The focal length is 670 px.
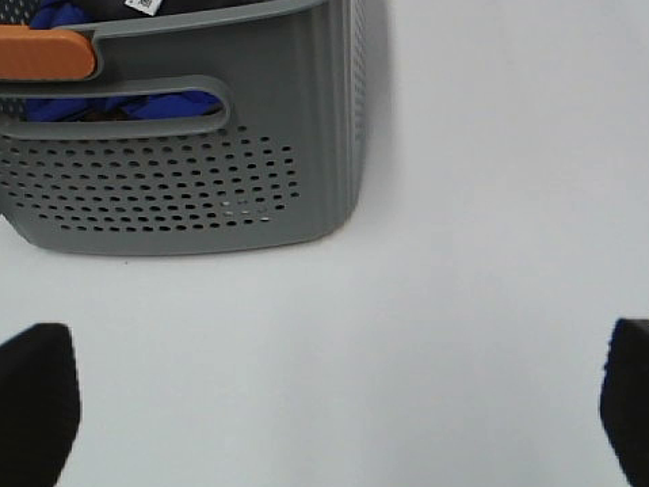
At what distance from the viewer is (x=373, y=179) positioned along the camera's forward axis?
0.471 m

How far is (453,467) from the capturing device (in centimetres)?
35.5

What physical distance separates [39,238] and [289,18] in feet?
0.794

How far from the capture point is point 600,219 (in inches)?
17.16

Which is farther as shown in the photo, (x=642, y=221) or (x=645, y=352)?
(x=642, y=221)

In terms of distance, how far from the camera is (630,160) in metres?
0.461

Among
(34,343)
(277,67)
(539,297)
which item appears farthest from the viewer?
(539,297)

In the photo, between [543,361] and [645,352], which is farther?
[543,361]

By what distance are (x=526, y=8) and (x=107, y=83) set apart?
0.401m

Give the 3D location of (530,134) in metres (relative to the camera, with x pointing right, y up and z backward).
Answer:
(0.151, 0.079, -0.483)

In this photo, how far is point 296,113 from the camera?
339 millimetres

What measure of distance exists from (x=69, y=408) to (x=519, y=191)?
383 mm

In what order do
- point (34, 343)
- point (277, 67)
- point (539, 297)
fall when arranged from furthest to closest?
point (539, 297) → point (277, 67) → point (34, 343)

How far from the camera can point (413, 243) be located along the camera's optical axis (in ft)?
1.434

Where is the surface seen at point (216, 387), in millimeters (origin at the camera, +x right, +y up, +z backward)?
(-62, -81, -392)

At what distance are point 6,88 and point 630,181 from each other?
0.384 meters

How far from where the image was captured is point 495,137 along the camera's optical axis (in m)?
0.484

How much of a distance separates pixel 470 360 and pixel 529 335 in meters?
0.038

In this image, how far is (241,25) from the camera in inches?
11.28

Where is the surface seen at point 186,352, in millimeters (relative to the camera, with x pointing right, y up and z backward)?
(-82, -64, -406)

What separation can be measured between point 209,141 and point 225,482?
0.579ft

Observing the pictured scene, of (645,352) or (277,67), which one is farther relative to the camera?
(277,67)

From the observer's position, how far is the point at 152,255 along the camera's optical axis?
1.454ft
